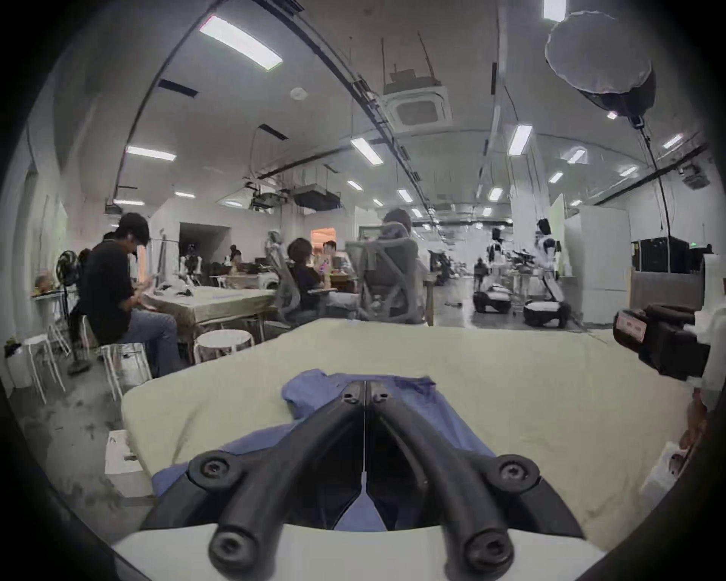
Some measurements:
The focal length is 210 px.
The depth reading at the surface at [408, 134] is 5.24m.
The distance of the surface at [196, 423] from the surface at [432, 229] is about 8.28m.
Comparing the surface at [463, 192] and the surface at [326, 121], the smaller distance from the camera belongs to the surface at [326, 121].
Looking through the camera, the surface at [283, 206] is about 7.27m away.
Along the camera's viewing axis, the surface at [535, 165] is 4.03m out.
